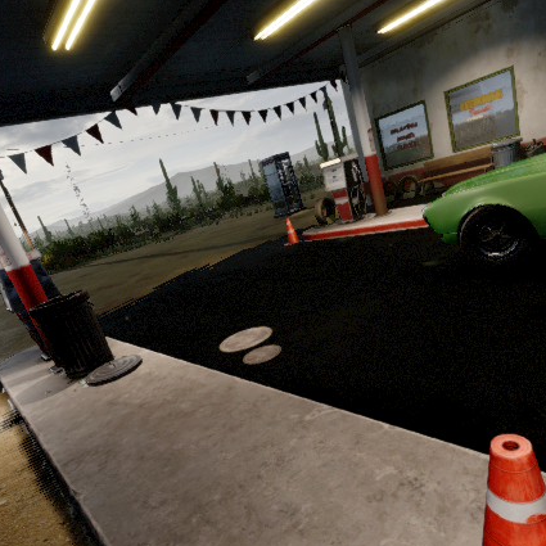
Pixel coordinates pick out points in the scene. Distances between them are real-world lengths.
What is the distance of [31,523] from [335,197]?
8999 millimetres

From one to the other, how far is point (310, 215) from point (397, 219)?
8.64 meters

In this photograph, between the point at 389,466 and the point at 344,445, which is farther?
the point at 344,445

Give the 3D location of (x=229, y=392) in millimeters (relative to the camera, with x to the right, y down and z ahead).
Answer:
(-349, 982, 3231)

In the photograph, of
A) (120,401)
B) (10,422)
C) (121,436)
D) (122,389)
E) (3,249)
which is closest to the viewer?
(121,436)

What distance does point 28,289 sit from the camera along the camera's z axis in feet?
16.9

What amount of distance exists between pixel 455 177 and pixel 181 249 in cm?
1149

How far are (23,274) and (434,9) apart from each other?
10.9 metres

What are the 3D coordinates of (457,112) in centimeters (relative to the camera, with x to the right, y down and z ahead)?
(498, -419, 1158)

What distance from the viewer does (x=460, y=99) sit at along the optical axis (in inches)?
450

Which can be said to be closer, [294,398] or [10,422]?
[294,398]

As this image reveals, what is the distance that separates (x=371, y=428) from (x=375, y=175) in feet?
26.9

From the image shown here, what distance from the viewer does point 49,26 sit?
18.9 feet

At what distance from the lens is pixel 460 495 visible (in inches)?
63.9

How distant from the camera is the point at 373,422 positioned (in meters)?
2.30

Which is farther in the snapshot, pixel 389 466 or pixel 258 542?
pixel 389 466

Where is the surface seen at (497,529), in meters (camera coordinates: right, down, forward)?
(0.57, 0.65, 0.94)

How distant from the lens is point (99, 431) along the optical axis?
325cm

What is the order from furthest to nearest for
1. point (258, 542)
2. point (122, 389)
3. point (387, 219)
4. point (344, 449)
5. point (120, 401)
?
point (387, 219) → point (122, 389) → point (120, 401) → point (344, 449) → point (258, 542)

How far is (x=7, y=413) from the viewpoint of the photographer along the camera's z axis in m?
4.97

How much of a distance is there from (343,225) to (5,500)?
8.71 metres

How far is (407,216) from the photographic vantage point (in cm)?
877

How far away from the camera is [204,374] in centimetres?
375
